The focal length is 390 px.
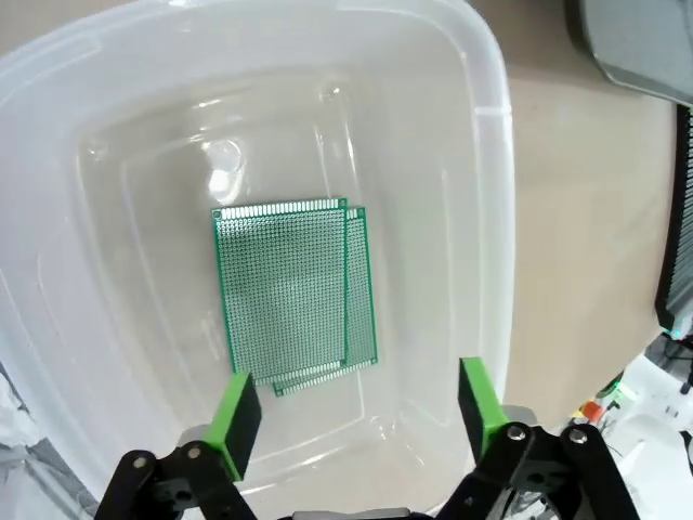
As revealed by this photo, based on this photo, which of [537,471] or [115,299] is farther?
[115,299]

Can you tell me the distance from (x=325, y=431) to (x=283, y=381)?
66mm

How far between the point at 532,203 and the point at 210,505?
31.7 cm

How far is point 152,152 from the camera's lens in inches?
7.00

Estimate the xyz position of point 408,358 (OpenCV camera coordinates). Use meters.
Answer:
(0.040, 0.059, 0.281)

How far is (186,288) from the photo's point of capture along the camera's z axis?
0.692 ft

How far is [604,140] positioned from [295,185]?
0.323 m

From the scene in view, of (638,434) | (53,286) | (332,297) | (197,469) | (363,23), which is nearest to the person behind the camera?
(197,469)

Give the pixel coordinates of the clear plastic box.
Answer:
[493, 164]

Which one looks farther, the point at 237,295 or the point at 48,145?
the point at 237,295

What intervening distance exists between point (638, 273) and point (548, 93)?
1.090ft

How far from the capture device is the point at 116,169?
0.172 metres

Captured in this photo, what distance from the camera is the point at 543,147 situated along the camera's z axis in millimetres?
291

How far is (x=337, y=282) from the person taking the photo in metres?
0.249

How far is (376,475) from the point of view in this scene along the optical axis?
340 millimetres

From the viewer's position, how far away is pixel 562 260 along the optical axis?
0.352 meters

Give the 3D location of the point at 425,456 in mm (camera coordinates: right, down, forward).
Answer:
(63, 157, 317)

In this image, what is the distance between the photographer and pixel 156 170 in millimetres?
182
